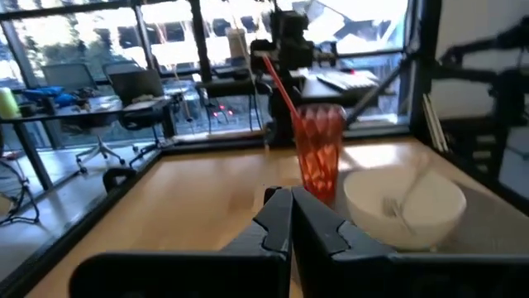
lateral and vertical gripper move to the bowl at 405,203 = 208 millimetres to the right, 166 millimetres down.
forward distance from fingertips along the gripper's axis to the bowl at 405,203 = 272 millimetres.
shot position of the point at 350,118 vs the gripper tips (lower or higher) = Higher.
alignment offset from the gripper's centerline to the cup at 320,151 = 78 millimetres to the right, 97 millimetres down.
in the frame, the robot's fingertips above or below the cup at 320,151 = Below.
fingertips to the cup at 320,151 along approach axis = 324 millimetres.
